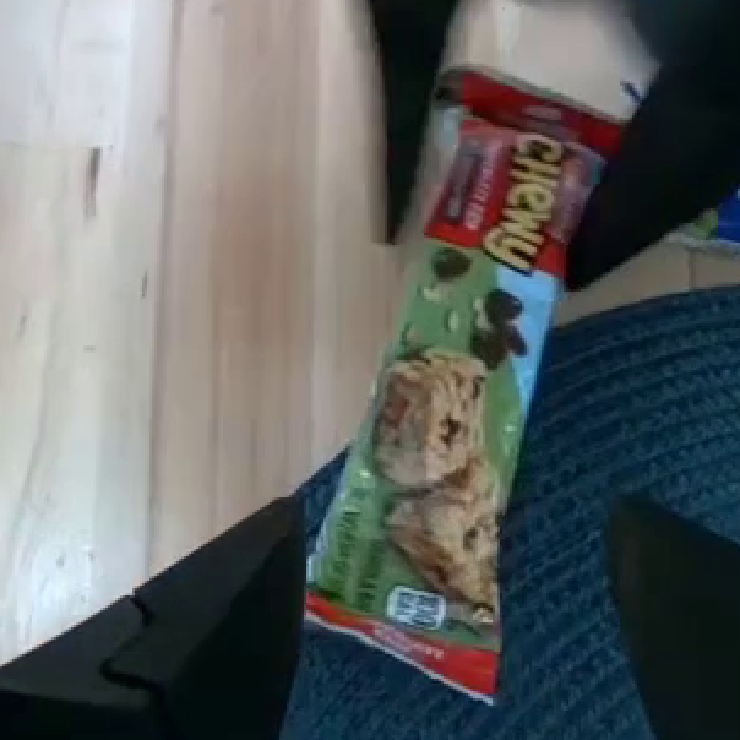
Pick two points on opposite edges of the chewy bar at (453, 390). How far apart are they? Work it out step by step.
Physical span ≈ 12.1 cm
Edges: (395, 654), (522, 87)
Apparent span = √((522 − 395)² + (654 − 87)²) = 581 px
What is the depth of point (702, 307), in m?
0.180
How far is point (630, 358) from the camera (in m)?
0.176
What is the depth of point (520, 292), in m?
0.160
